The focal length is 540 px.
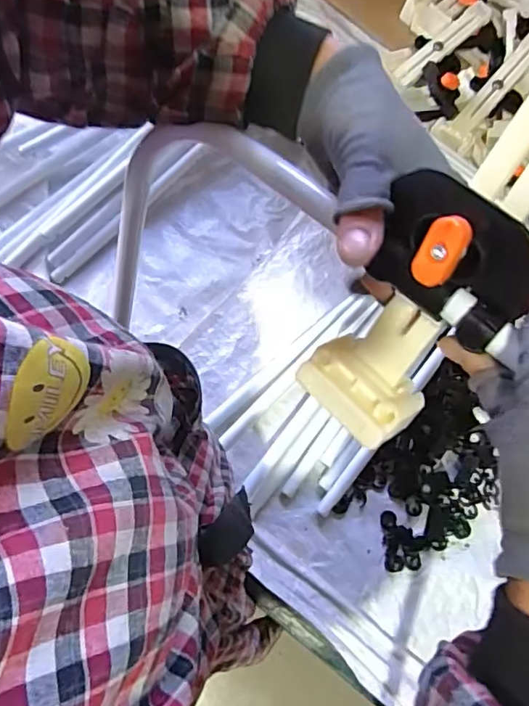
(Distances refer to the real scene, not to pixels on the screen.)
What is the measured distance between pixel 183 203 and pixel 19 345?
0.590m

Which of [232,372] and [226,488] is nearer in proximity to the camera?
[226,488]

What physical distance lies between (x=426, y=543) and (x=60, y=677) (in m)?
0.523

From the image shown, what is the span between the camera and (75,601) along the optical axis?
175mm

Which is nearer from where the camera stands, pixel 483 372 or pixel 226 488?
pixel 483 372

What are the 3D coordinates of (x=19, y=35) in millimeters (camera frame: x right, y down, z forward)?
(-114, -149, 264)

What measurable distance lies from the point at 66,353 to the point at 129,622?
9.4cm

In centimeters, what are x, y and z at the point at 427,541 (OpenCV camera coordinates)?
(18.7, 21.5, 61.0)

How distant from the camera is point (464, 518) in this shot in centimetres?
63.1

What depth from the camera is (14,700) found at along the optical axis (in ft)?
0.497

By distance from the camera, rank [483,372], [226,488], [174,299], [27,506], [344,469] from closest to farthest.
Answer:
[27,506] < [483,372] < [226,488] < [344,469] < [174,299]

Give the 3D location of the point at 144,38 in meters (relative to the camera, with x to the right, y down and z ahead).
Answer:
(-0.058, -0.155, 0.272)

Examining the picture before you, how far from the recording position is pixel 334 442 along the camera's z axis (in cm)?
61.6

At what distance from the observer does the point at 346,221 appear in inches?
9.41

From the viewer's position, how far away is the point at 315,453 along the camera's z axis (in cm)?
61.6

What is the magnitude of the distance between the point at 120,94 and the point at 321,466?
0.448m

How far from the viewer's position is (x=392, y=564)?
23.75 inches

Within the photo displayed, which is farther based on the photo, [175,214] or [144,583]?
[175,214]

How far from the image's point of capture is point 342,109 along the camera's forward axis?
0.839 ft

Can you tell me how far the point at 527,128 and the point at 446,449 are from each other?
48.4cm

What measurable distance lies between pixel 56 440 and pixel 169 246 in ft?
1.731

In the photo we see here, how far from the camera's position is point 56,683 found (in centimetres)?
16.2

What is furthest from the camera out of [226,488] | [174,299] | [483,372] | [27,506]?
[174,299]
